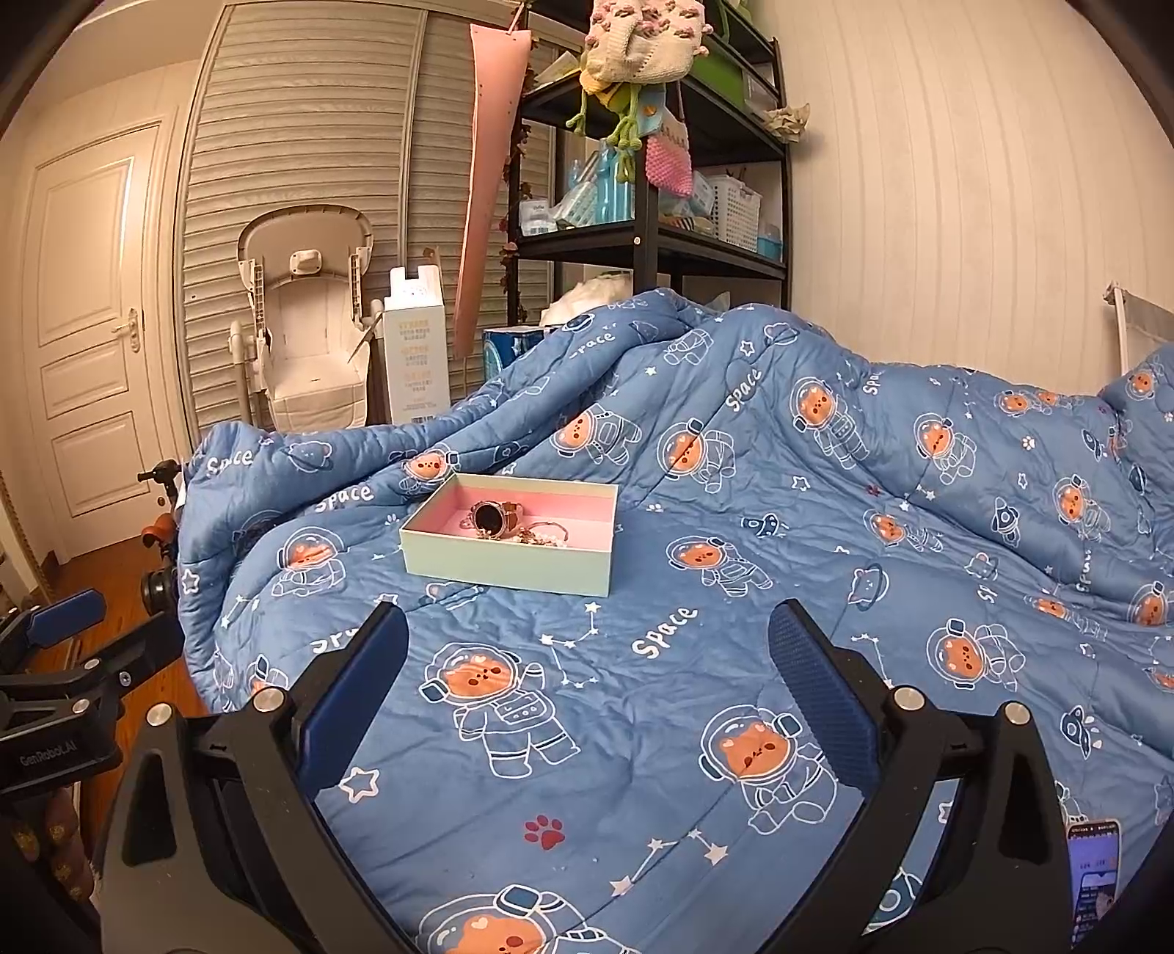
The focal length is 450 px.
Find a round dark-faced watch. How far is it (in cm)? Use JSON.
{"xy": [494, 518], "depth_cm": 48.4}
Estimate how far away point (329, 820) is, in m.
0.172
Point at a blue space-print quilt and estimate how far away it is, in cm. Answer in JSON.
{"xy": [661, 698], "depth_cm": 28.4}
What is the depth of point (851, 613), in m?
0.353
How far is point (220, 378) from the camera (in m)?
1.127
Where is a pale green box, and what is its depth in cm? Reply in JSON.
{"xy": [507, 569], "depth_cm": 39.8}
